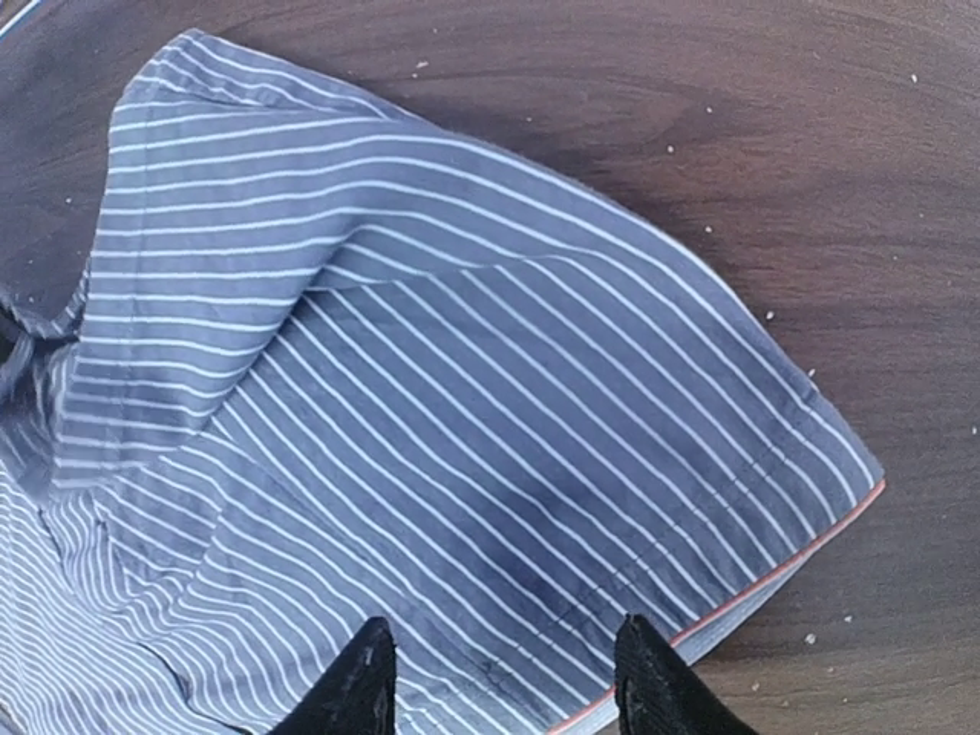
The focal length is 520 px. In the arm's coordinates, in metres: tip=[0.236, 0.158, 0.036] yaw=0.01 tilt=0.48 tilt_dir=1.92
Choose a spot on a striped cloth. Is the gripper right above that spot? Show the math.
Striped cloth: pixel (365, 368)
Where the gripper would land: (520, 600)
Error right in the picture ≈ -0.036 m
Error up in the picture ≈ 0.055 m
Picture right, in the arm's axes = (cos(yaw), sin(yaw)) = (cos(0.01), sin(0.01)) = (1.000, 0.010)
Picture up, in the arm's axes = (-sin(yaw), cos(yaw)) = (-0.010, 1.000)
Move = error right * picture right + error up * picture up = -0.036 * (1.000, 0.010) + 0.055 * (-0.010, 1.000) = (-0.037, 0.055) m
New position = tip + move = (0.236, 0.158) + (-0.037, 0.055) = (0.199, 0.213) m
Length of the move = sqrt((-0.037)^2 + 0.055^2) = 0.066 m
Lined up (within 0.02 m)? 0.066 >= 0.02, so no
